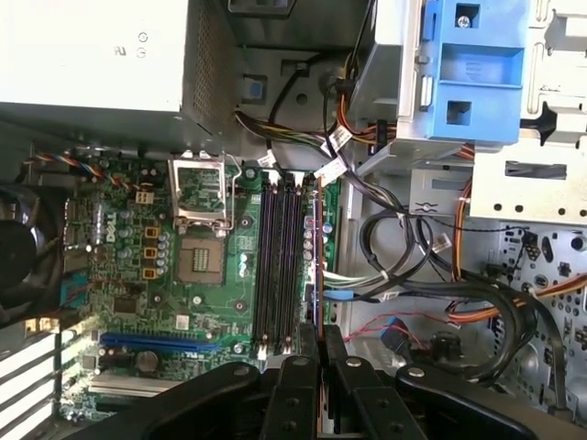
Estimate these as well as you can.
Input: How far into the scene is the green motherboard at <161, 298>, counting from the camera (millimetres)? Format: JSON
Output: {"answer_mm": 328}
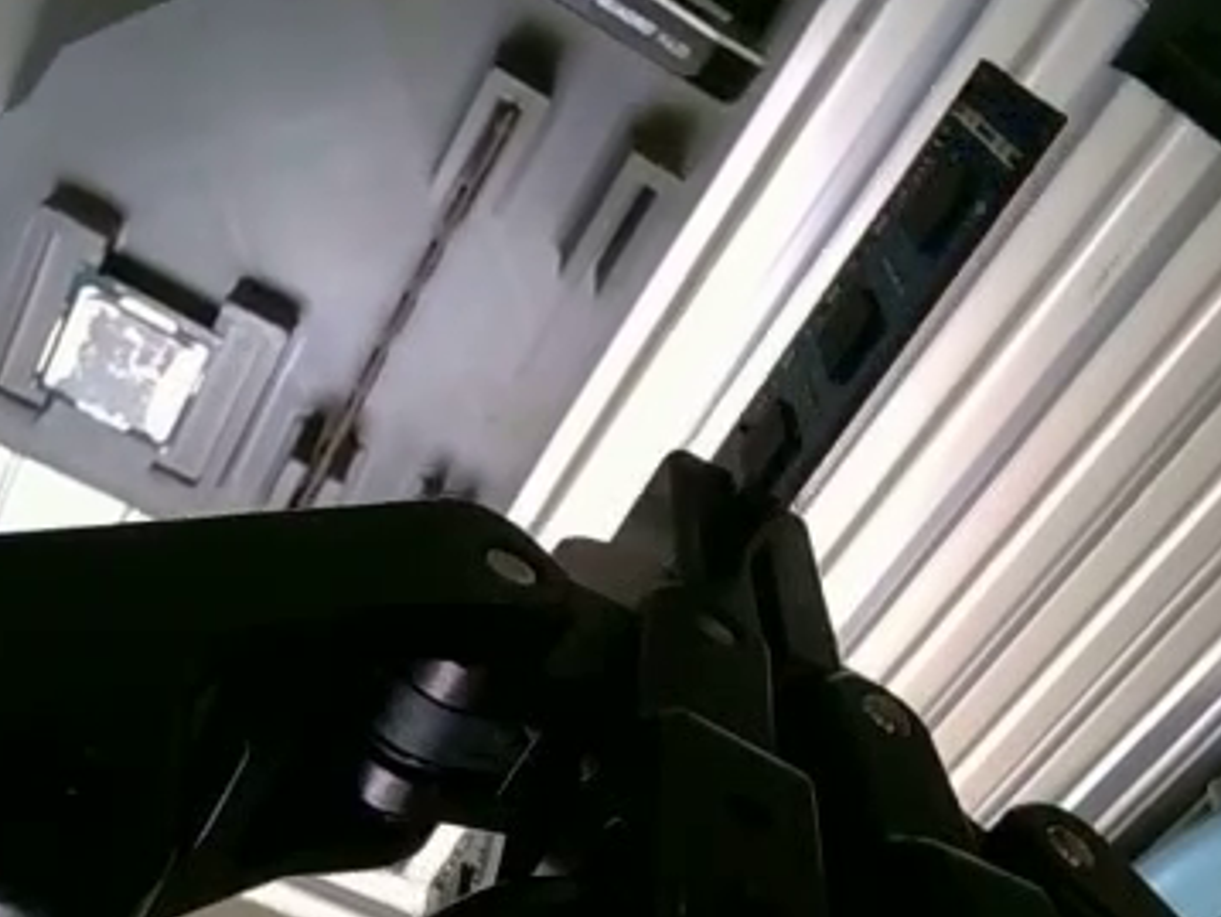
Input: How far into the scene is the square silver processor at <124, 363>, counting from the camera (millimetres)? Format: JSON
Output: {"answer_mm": 335}
